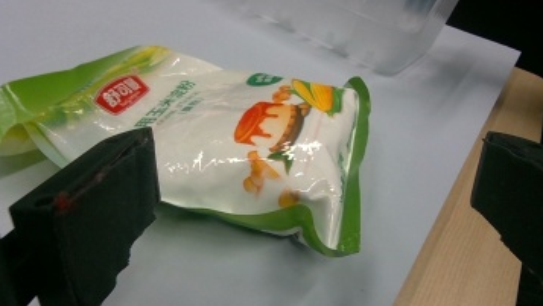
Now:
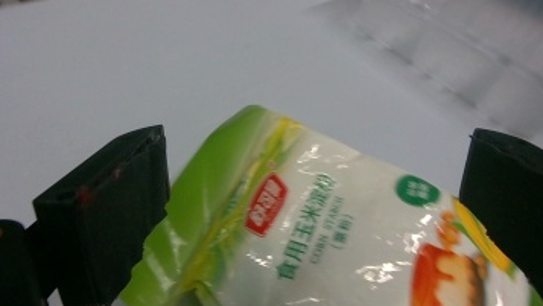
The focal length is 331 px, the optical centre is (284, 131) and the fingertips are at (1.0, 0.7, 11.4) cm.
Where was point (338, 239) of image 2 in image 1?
[185, 110]
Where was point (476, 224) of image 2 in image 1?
[308, 88]
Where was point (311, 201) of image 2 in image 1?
[170, 96]
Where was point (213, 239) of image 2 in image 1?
[57, 104]
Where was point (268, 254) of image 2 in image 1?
[118, 125]
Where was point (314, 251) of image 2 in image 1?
[161, 119]
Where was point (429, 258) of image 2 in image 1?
[260, 108]
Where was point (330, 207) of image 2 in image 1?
[186, 97]
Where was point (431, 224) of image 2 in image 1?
[268, 93]
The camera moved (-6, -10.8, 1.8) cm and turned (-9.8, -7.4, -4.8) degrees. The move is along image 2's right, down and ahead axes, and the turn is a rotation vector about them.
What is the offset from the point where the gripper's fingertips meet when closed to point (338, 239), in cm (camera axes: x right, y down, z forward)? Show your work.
Match in image 1: (185, 110)
Lens distortion: small
With the camera's turn undone = (185, 110) rotated by (9.8, 7.4, 4.8) degrees = (233, 47)
Shift in y = 47 - 239 = -192 px
Pixels from centre = 47 - 131 = -84 px
Depth = (focal length · move down - pixels from centre · move ahead) / shift = (331 · (-10.8) - (-84) · 1.8) / (-192) = (-3574.8 - (-151.2)) / (-192) = -3423.6 / (-192) = 17.8 cm
Right of the camera = (x - centre x) · depth / focal length = (338 - 284) · 17.8 / 331 = 2.9 cm
Down from the camera = (y - centre y) · depth / focal length = (239 - 131) · 17.8 / 331 = 5.8 cm
From the fingertips = (right, down, depth) - fingertips = (2.9, 5.8, 17.8) - (1.0, 0.7, 11.4) = (1.9, 5.1, 6.4) cm
Between the fingers? no
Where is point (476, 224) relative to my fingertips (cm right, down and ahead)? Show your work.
Match in image 1: (308, 88)
Lens distortion: small
With the camera's turn undone = (308, 88) rotated by (9.8, 7.4, 4.8) degrees = (360, 31)
Shift in y = 31 - 224 = -193 px
Pixels from centre = 31 - 131 = -100 px
Depth = (focal length · move down - pixels from centre · move ahead) / shift = (331 · (-10.8) - (-100) · 1.8) / (-193) = (-3574.8 - (-180)) / (-193) = -3394.8 / (-193) = 17.6 cm
Right of the camera = (x - centre x) · depth / focal length = (476 - 284) · 17.6 / 331 = 10.2 cm
Down from the camera = (y - centre y) · depth / focal length = (224 - 131) · 17.6 / 331 = 4.9 cm
From the fingertips = (right, down, depth) - fingertips = (10.2, 4.9, 17.6) - (1.0, 0.7, 11.4) = (9.2, 4.2, 6.2) cm
Between the fingers? no
